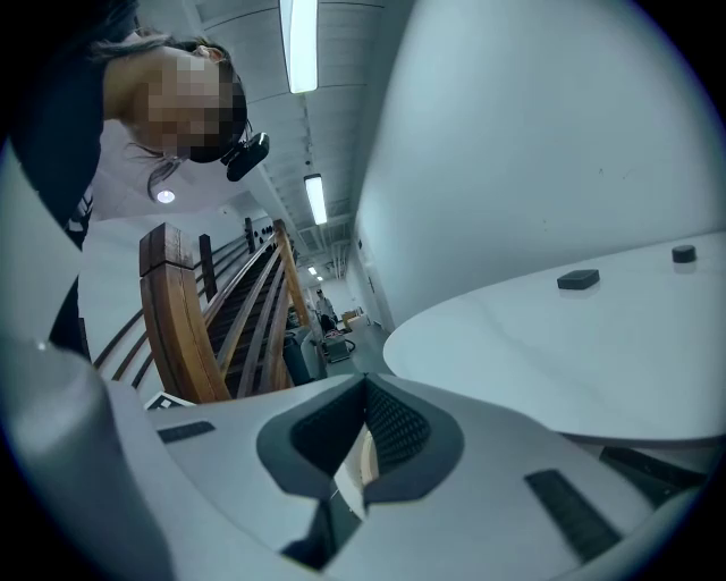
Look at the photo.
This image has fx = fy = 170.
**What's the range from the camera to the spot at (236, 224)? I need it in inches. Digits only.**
150.0

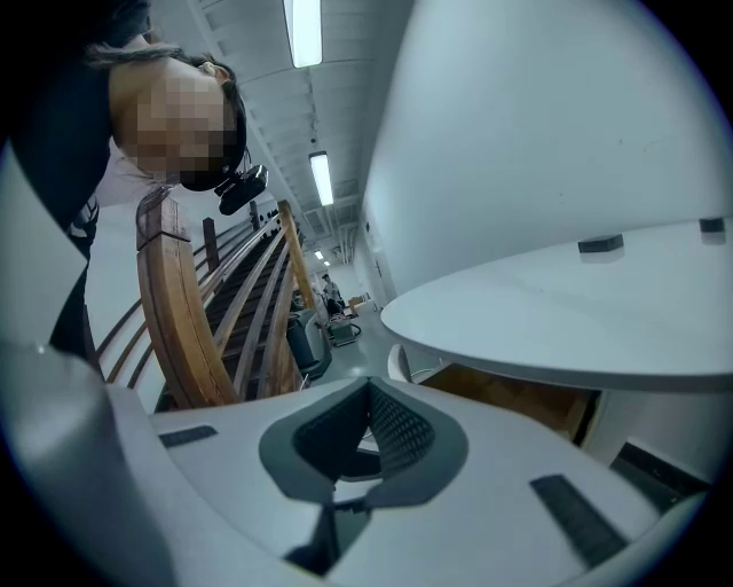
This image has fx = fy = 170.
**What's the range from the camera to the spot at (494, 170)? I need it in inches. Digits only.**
20.6

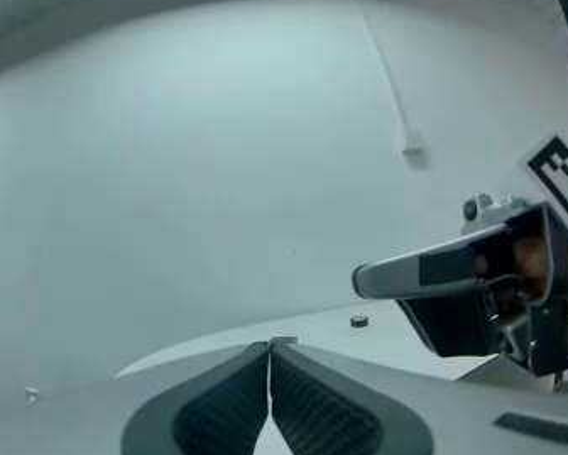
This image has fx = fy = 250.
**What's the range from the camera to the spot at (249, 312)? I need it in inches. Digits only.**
33.4

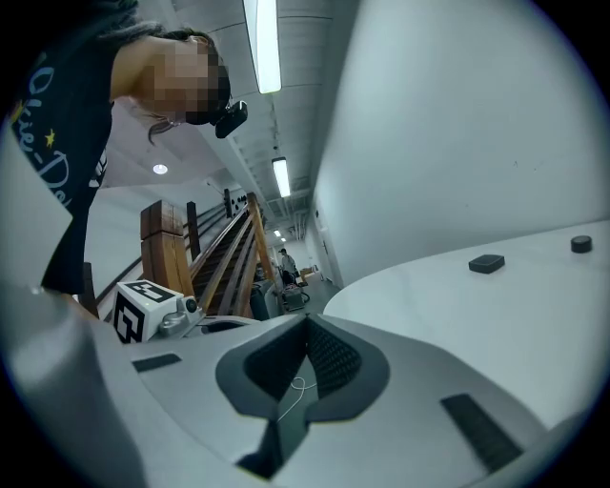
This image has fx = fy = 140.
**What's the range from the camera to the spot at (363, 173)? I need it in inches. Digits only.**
41.7

